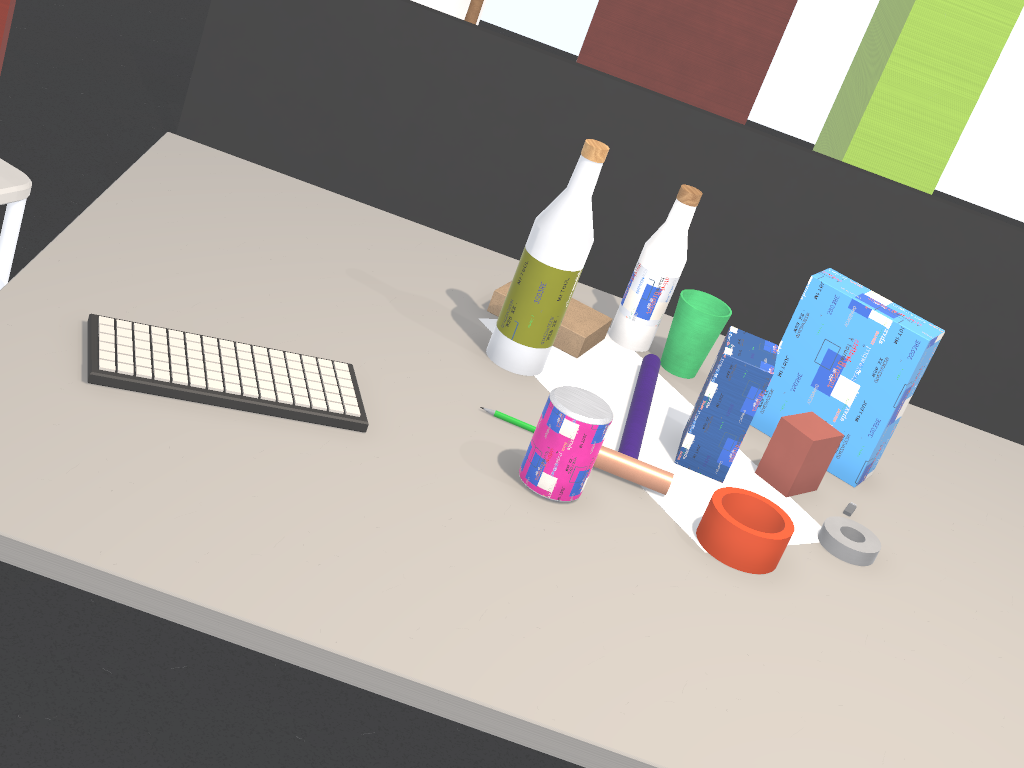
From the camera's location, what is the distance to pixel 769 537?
5.940 feet

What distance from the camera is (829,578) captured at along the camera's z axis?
1.879 m

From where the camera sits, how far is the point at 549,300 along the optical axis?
2021 millimetres

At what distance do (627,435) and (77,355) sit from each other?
0.640 meters

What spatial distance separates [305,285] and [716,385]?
0.532 meters

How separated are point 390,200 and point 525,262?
533 mm

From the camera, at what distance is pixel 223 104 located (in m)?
2.462

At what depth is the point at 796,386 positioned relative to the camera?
2120 mm

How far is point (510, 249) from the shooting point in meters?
2.508

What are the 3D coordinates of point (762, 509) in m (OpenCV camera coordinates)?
(0.284, 0.142, 1.884)

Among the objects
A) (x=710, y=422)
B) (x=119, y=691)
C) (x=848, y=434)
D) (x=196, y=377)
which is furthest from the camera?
(x=119, y=691)

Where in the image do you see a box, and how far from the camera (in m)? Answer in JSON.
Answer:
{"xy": [848, 368], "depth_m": 2.077}

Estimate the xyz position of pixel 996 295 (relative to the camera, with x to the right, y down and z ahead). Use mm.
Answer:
(716, -131, 2454)

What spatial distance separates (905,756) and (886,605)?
27.8 centimetres

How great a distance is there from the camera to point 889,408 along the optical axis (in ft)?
6.759

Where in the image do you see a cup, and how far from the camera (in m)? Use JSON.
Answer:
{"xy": [693, 332], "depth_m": 2.188}

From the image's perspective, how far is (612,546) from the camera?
177.8cm

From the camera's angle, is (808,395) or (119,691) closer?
(808,395)

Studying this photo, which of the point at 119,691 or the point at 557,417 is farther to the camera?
the point at 119,691
